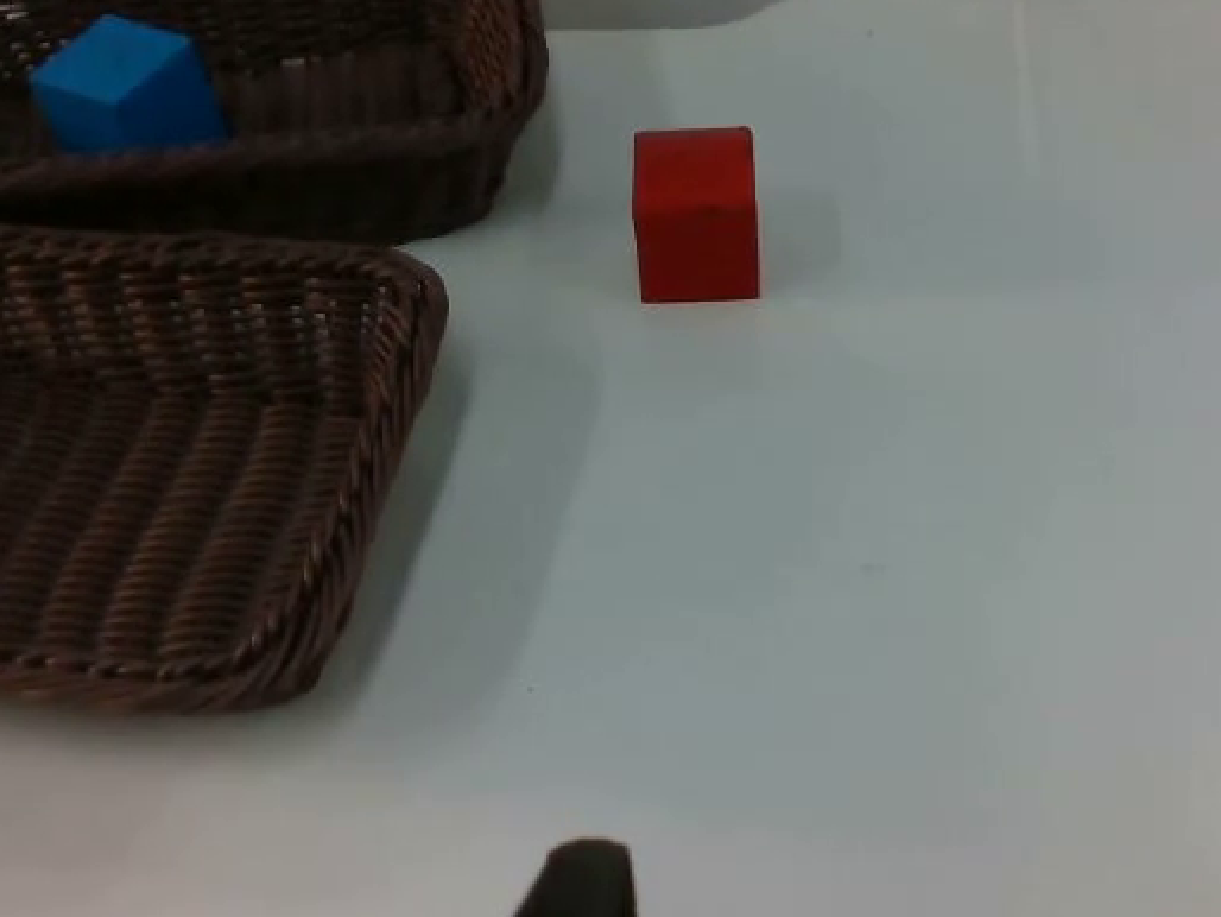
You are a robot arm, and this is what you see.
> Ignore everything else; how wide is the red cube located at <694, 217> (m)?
0.048 m
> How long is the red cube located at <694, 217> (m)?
0.067 m
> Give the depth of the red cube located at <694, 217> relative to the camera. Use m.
0.558 m
